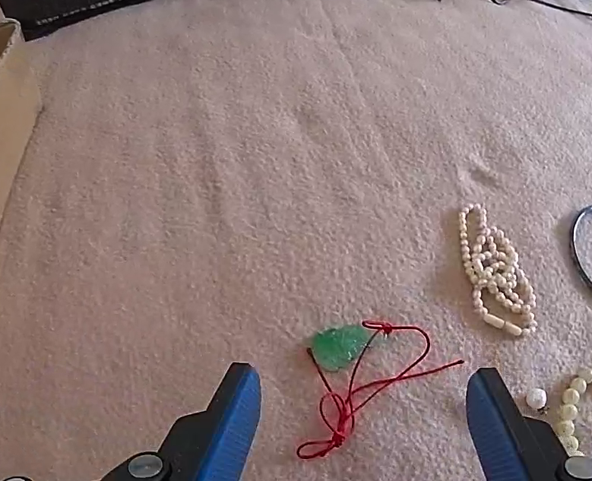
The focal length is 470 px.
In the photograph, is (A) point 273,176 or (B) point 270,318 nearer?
(B) point 270,318

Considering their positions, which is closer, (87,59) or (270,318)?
(270,318)

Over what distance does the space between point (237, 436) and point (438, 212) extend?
0.547 ft

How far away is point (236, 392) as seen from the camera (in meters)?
0.103

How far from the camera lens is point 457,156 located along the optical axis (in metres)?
0.253

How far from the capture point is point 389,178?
0.790 feet

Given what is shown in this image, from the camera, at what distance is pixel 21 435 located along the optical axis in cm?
15.7

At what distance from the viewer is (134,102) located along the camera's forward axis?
26.7 centimetres

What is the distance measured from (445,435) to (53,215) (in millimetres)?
211

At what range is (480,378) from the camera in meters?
0.101

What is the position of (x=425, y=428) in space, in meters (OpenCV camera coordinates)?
(0.049, 0.074, 0.168)

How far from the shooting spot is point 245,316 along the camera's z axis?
19.2cm

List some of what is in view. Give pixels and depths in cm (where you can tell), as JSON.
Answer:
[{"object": "red cord", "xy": [337, 438]}, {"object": "pink blanket", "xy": [283, 143], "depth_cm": 25.0}]

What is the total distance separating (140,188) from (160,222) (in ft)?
0.082

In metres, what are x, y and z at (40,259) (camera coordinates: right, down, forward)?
(-0.125, 0.008, 0.204)

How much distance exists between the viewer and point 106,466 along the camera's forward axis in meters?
0.155

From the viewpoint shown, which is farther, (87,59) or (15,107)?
(87,59)

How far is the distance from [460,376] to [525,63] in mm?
270
